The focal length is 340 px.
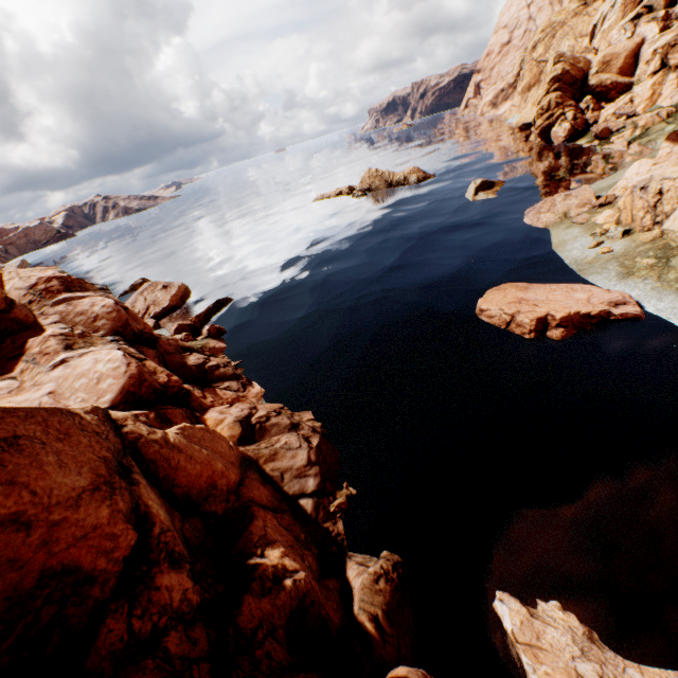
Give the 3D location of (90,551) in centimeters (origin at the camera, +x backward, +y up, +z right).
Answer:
(-384, -241, -281)

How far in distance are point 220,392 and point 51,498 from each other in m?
8.97

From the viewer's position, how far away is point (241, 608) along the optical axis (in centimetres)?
459

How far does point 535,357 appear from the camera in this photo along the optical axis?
38.0ft

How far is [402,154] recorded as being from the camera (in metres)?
68.2

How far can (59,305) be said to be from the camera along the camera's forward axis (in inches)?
482

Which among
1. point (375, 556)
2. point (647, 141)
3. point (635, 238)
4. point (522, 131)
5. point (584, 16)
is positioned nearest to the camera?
point (375, 556)

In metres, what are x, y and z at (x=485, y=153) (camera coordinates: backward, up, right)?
(-45.19, 24.78, 19.56)

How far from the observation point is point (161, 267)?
3944cm

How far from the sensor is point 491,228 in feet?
73.8

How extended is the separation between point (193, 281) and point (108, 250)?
46.9m

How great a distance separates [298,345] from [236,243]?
27787 millimetres

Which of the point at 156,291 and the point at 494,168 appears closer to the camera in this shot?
the point at 156,291

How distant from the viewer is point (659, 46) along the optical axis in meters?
32.4

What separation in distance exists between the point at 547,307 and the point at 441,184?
29.0 metres

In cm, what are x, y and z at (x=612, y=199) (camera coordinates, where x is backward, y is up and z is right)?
(-1841, 756, 1487)

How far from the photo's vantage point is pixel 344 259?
82.4 ft

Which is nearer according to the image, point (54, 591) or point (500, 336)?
point (54, 591)

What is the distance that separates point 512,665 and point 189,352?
1516 centimetres

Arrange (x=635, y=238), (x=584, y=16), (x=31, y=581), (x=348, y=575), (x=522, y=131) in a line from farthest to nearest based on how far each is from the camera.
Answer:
(x=584, y=16)
(x=522, y=131)
(x=635, y=238)
(x=348, y=575)
(x=31, y=581)

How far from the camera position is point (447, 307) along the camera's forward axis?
616 inches

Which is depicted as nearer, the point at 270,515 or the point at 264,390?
the point at 270,515

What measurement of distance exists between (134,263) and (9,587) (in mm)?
51351
